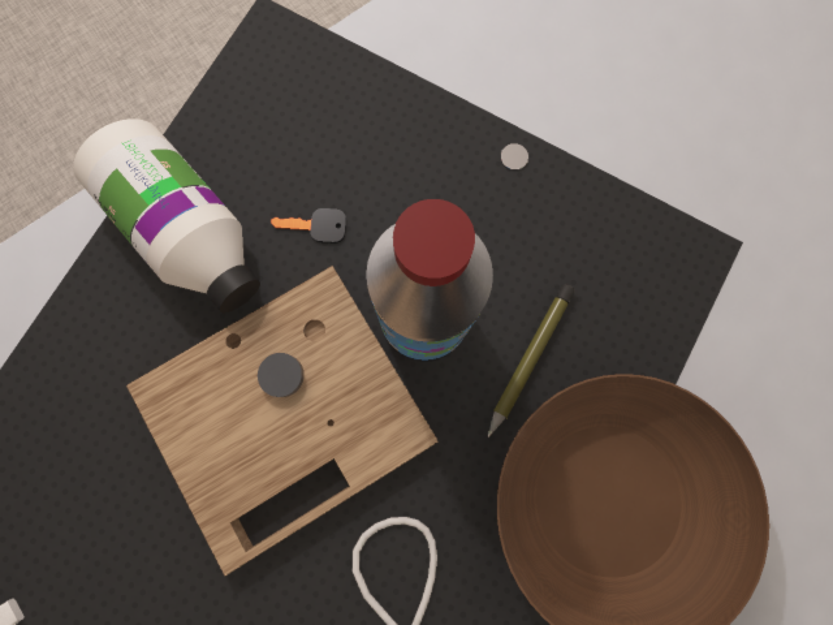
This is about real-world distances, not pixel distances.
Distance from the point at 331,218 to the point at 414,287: 18.1 centimetres
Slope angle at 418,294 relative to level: 66°
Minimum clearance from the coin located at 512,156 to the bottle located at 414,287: 9.4 centimetres
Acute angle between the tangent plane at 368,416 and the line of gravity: 90°
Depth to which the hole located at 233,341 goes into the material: 1.1 centimetres
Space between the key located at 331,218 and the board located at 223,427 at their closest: 2.0 centimetres
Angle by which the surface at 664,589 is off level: 42°
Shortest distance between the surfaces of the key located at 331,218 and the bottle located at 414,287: 5.0 centimetres
